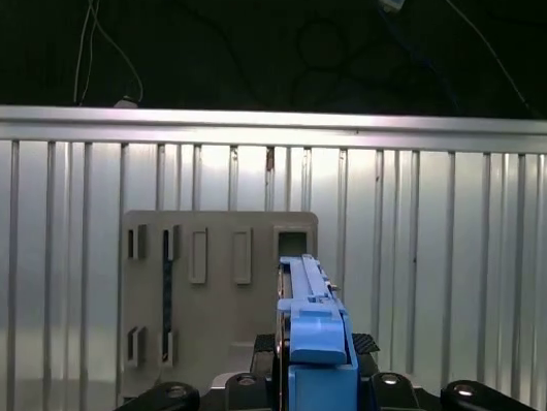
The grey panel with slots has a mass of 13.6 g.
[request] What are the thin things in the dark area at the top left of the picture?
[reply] Thin, light-coloured cables
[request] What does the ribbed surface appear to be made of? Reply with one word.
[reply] Metal
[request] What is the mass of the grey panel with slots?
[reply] The grey panel with slots has a mass of 13.6 g.
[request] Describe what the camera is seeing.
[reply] A flat panel with several slots and raised tabs lies on a ribbed, silvery surface, with the blue and black parts of a gripper reaching in from the bottom. Beyond the straight edge of the surface the background is very dark, with a few thin cables visible.
[request] Let me know whether the point at x=220, y=294 is farther from the camera than 30 in.
[reply] no
[request] Could you estimate how far the point at x=313, y=330 is from the camera (inches)? Just the number.
[reply] 5.0
